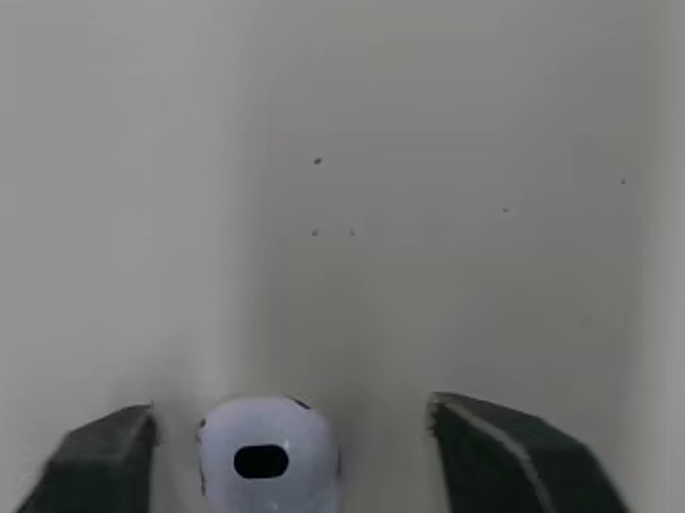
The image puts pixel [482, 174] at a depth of 104 mm.
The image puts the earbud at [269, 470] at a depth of 98 mm.
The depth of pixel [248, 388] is 102 mm.
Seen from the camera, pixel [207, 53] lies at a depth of 97 mm.
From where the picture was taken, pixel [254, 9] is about 97 mm away.
